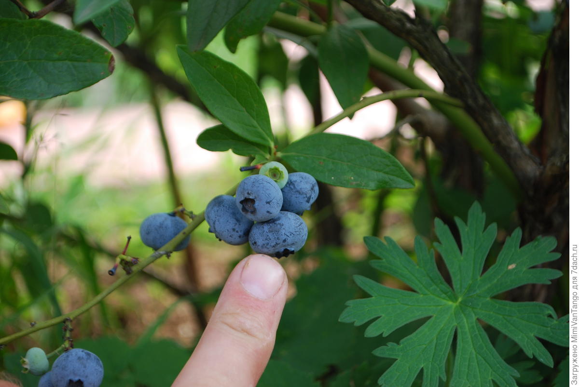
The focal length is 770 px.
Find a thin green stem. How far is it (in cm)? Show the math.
Position in the image: (416, 83)
Edges: (277, 12), (520, 187)
Span in the image = √((520 − 277)² + (187 − 12)²) = 299 px
Physical span ≈ 12.4 cm
Distance from the camera = focal length × physical span / span in the image = 770 × 12.4 / 299 = 31.9 cm
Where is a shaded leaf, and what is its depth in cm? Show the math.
Position in the image: (458, 307)
Edges: (342, 314), (568, 315)
Span in the image = √((568 − 342)² + (315 − 314)²) = 226 px
Physical span ≈ 8.1 cm
Distance from the camera = focal length × physical span / span in the image = 770 × 8.1 / 226 = 27.6 cm
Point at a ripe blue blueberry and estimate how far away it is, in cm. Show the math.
Position in the image: (279, 235)
Edges: (249, 243), (307, 228)
Span in the image = √((307 − 249)² + (243 − 228)²) = 60 px
Physical span ≈ 1.8 cm
Distance from the camera = focal length × physical span / span in the image = 770 × 1.8 / 60 = 23.1 cm
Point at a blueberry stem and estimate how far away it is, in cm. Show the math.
Position in the image: (384, 97)
Edges: (309, 133), (458, 100)
Span in the image = √((458 − 309)² + (133 − 100)²) = 153 px
Physical span ≈ 5.5 cm
Distance from the camera = focal length × physical span / span in the image = 770 × 5.5 / 153 = 27.7 cm
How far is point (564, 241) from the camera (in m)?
0.298
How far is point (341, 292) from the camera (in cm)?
39.2
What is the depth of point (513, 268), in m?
0.281
